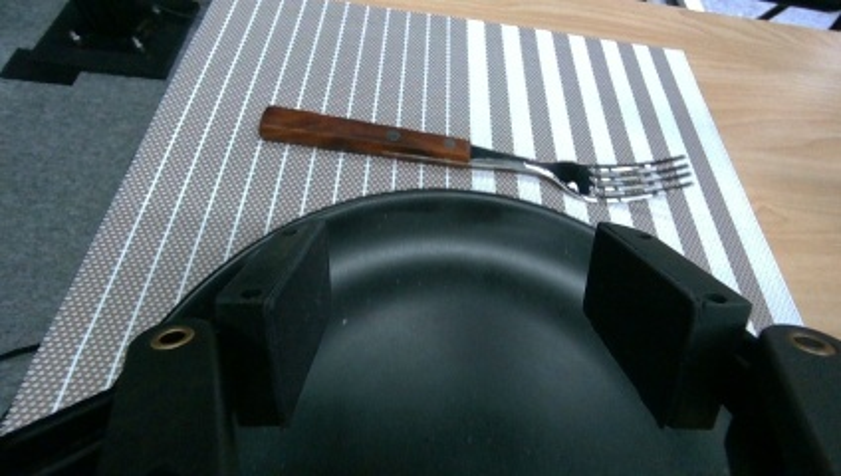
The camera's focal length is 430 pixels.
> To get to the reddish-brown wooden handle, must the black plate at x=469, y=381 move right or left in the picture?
left
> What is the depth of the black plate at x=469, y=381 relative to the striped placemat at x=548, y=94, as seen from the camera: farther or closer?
closer
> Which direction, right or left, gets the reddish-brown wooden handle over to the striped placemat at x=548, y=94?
right
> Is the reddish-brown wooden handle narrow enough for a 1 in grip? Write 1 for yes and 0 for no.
1
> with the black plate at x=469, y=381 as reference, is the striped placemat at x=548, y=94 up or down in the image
up
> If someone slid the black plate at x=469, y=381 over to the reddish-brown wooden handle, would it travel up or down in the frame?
up
